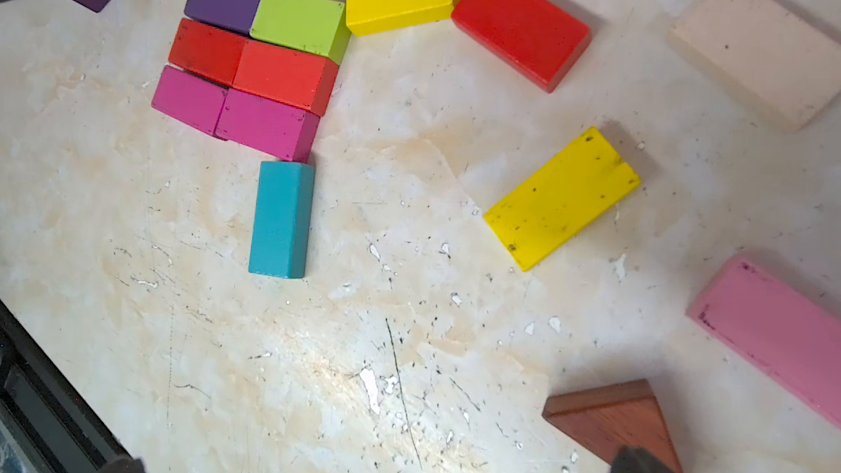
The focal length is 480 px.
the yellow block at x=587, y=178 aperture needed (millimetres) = 30
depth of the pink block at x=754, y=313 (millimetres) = 181
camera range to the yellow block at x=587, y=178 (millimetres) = 209
